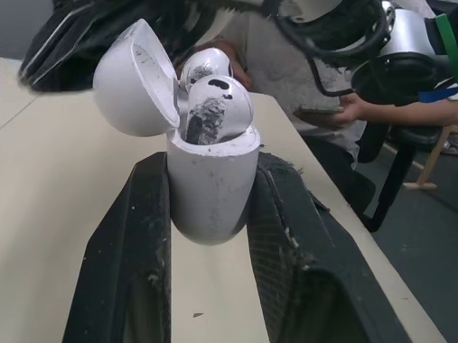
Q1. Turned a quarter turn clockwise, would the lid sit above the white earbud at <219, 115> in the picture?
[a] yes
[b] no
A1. [a]

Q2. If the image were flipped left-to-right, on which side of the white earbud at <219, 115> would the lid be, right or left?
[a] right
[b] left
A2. [a]

